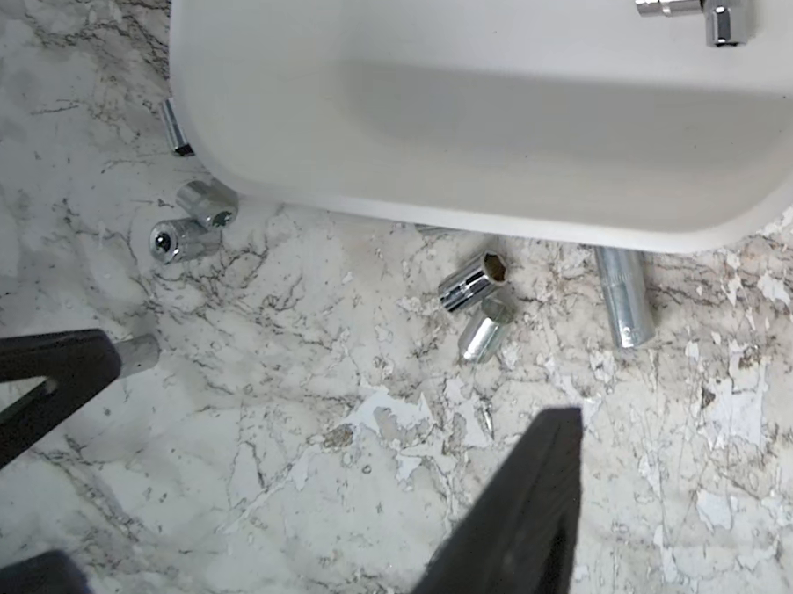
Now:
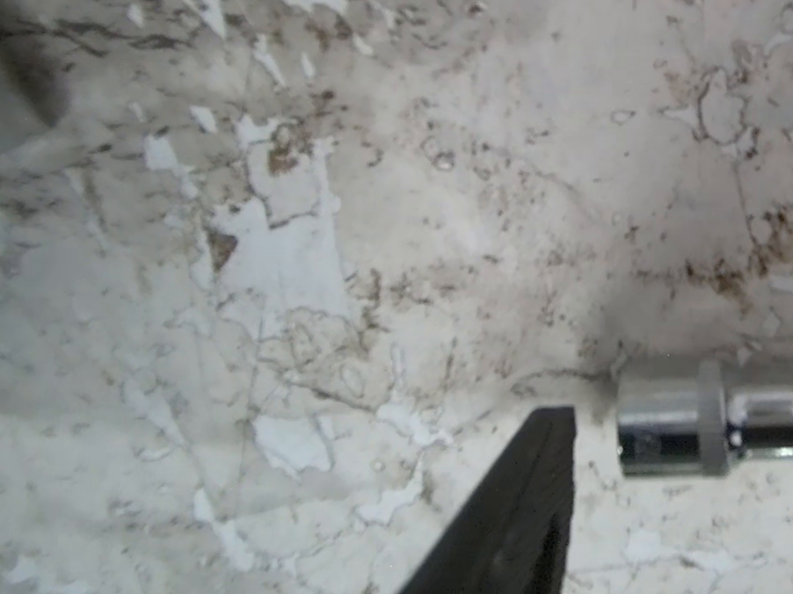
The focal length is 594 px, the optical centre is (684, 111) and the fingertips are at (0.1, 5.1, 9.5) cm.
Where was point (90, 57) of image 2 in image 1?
[675, 304]
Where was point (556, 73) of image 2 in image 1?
out of view
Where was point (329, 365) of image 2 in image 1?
[743, 469]
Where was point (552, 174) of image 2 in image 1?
out of view
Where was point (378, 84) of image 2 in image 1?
out of view
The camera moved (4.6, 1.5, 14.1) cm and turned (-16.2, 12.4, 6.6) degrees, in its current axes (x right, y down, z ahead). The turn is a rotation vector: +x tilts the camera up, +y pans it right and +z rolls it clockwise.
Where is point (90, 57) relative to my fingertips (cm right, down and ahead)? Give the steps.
Same point in image 1: (675, 304)
Lens distortion: small
Without the rotation = (675, 304) rotated by (16.2, -12.4, -6.6) degrees = (560, 139)
Shift in x = 560 - 90 = 470 px
Pixels from centre = 560 - 684 = -124 px
Depth = (focal length · move right - pixels from centre · move ahead) / shift = (594 · 4.6 - (-124) · 14.1) / 470 = (2732.4 - (-1748.4)) / 470 = 4480.8 / 470 = 9.5 cm
Right of the camera = (x - centre x) · depth / focal length = (90 - 684) · 9.5 / 594 = -9.5 cm
Down from the camera = (y - centre y) · depth / focal length = (57 - 111) · 9.5 / 594 = -0.9 cm
From the fingertips = (right, down, depth) - fingertips = (-9.5, -0.9, 9.5) - (0.1, 5.1, 9.5) = (-9.6, -6.0, 0.0) cm
Between the fingers? no
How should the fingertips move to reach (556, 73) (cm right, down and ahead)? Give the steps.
Same point in image 1: out of view, so can't triangulate
Depth ≈ 9.4 cm
Right of the camera = (x - centre x) · depth / focal length = (556 - 684) · 9.4 / 594 = -2.0 cm
Down from the camera = (y - centre y) · depth / focal length = (73 - 111) · 9.4 / 594 = -0.6 cm
From the fingertips = (right, down, depth) - fingertips = (-2.0, -0.6, 9.4) - (0.1, 5.1, 9.5) = (-2.1, -5.7, -0.1) cm
Between the fingers? no
